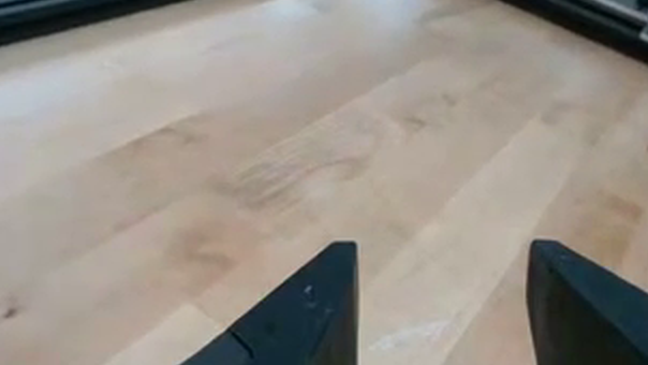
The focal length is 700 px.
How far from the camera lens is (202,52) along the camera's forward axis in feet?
1.492

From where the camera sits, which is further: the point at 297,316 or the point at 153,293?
the point at 153,293

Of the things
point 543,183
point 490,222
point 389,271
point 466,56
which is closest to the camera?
point 389,271

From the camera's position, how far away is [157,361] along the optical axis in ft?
0.827

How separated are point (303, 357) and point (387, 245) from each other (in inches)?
10.47

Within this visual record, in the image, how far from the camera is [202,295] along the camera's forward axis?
0.283 meters

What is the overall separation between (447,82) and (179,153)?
22.5 cm

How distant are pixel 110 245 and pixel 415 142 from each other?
197 mm

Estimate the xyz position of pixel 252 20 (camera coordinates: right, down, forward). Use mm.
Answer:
(-52, -120, 514)

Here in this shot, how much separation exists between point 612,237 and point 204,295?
23.1cm

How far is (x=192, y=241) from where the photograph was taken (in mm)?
306

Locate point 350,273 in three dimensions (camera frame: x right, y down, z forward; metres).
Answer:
(0.004, 0.012, 0.093)

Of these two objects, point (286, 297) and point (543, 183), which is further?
point (543, 183)

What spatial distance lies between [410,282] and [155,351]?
0.117 metres

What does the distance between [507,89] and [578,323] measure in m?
0.453

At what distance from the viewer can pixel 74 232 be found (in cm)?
29.7

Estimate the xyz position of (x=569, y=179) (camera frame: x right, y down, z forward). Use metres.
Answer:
(0.153, -0.002, 0.423)

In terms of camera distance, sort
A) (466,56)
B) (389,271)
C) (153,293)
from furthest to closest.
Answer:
1. (466,56)
2. (389,271)
3. (153,293)

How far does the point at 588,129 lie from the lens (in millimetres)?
489

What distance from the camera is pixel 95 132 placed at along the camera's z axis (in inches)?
14.07

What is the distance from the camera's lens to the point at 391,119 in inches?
17.15

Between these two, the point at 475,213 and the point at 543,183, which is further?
the point at 543,183

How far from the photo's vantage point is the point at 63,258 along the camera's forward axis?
0.283 metres
